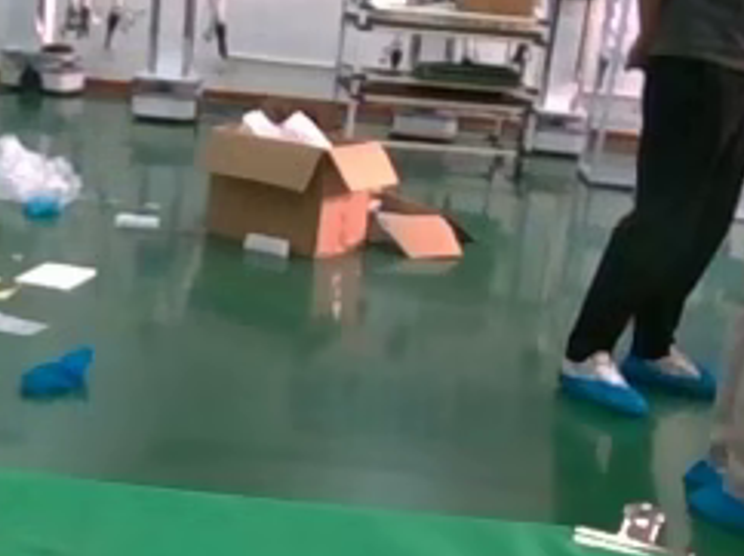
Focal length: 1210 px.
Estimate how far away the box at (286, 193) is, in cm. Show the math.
Physical span: about 59.3 cm
Opposite edges: (210, 185), (369, 202)
Span in the image = sqrt((369 - 210)^2 + (202 - 185)^2) = 160 px
Depth = focal length * physical span / span in the image = 1210 * 59.3 / 160 = 448.5 cm
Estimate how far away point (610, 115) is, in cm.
635.8
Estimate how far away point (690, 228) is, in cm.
283.4
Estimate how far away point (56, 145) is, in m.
5.722
